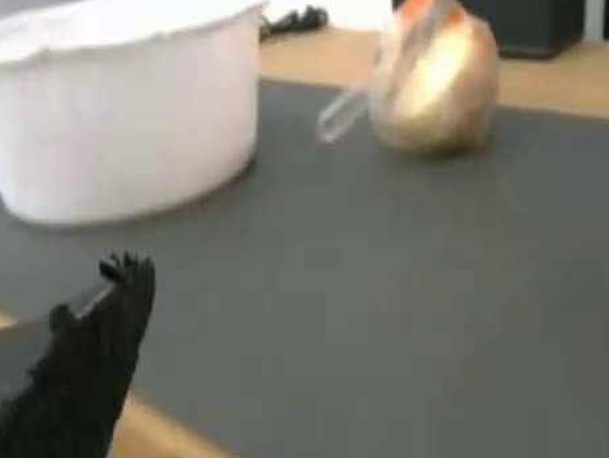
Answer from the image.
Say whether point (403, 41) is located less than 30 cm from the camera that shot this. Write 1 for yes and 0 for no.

0

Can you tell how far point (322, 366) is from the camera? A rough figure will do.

32 cm

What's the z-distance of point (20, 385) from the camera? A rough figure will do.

9 cm

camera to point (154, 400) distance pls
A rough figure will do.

31 cm

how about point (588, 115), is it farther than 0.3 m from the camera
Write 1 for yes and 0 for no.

1

